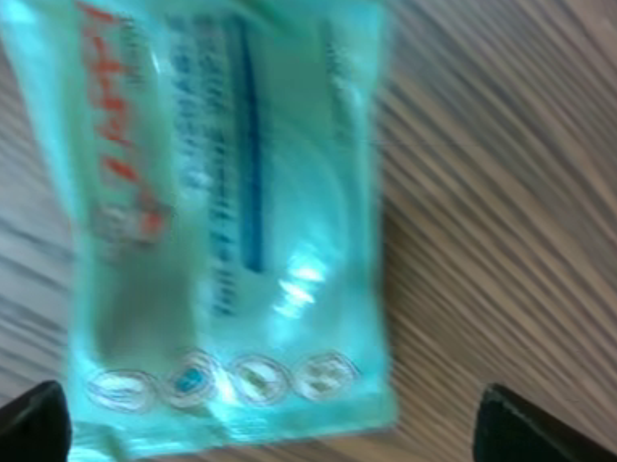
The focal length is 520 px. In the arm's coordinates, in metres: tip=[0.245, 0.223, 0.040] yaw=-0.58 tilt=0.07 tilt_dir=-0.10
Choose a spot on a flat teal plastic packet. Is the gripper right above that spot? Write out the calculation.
Flat teal plastic packet: at (218, 176)
Spot straight below the gripper: (260, 309)
Gap right in the picture ≈ -0.009 m
Gap up in the picture ≈ 0.034 m
Picture right, in the arm's axes = (cos(yaw), sin(yaw)) = (cos(-0.58), sin(-0.58)) = (0.836, -0.548)
Picture up, in the arm's axes = (-sin(yaw), cos(yaw)) = (0.548, 0.836)
Move = gap right · picture right + gap up · picture up = -0.009 · (0.836, -0.548) + 0.034 · (0.548, 0.836) = (0.011, 0.033) m
New position = tip + move = (0.245, 0.223) + (0.011, 0.033) = (0.256, 0.256) m
Length of the move = √(0.011² + 0.033²) = 0.035 m
Lined up (within 0.02 m)? 0.035 ≥ 0.02, so no
